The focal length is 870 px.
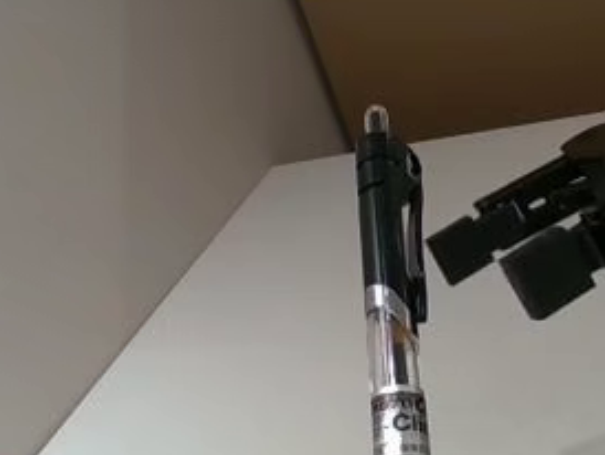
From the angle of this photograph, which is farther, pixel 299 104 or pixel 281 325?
pixel 299 104

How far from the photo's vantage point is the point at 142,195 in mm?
714

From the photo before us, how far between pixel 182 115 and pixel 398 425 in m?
0.61

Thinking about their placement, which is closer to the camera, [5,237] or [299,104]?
[5,237]

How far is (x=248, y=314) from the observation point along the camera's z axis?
2.150ft

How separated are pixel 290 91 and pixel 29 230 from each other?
0.36 meters

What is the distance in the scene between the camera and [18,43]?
611mm

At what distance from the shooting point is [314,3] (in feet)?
2.90

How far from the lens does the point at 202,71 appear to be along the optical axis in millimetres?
781

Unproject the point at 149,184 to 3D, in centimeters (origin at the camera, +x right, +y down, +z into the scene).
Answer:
(-12.4, -3.5, 71.9)

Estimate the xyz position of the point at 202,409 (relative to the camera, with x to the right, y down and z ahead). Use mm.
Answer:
(-64, 118, 575)

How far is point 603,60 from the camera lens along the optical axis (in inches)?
31.20

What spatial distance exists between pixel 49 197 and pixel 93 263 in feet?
0.21

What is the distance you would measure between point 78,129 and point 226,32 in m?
0.21

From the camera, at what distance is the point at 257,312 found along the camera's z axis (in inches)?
25.76

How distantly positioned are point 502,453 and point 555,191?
196 millimetres

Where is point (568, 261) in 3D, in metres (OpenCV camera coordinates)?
(0.068, 0.009, 0.220)

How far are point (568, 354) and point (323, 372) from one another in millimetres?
156

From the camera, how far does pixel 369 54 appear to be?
0.89m

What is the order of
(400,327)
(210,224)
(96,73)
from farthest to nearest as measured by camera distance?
(210,224), (96,73), (400,327)

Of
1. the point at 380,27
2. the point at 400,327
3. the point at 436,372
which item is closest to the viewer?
the point at 400,327

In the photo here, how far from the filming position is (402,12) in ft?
2.78
